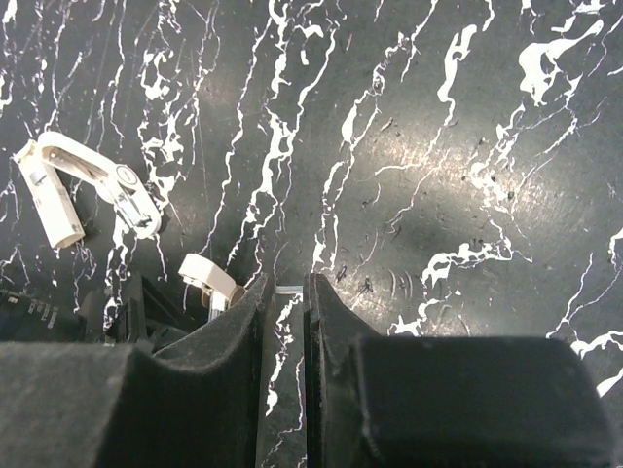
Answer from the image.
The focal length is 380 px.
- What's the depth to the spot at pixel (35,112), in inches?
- About 15.1 inches.
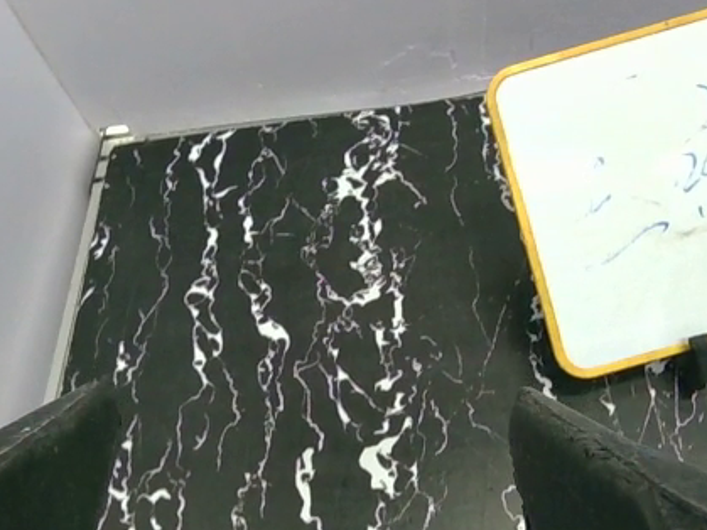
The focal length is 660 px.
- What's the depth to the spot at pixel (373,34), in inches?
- About 23.9 inches.
